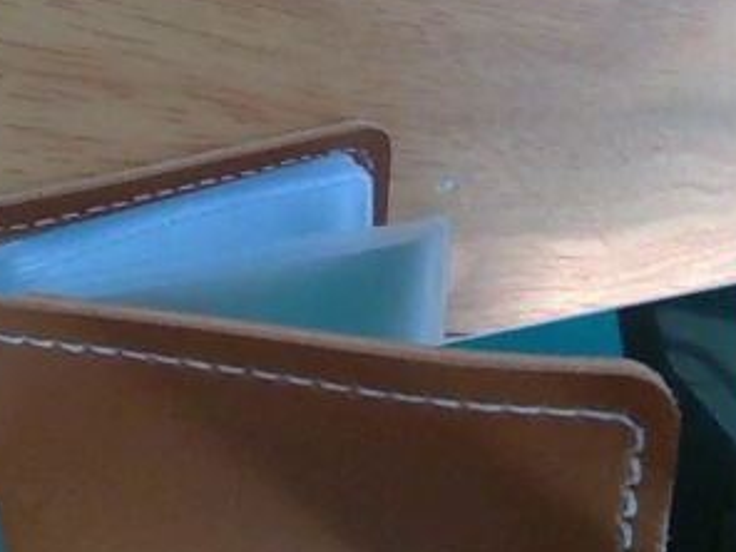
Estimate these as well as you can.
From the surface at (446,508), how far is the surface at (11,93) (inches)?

That's roughly 2.5 in.

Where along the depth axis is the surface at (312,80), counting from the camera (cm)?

Approximately 13.1 cm.

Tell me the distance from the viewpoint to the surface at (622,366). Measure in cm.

Approximately 7.1 cm.

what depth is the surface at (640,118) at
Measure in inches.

Somewhere near 7.2 in.

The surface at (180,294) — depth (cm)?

I'd say 12.1 cm.

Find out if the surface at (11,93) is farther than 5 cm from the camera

yes

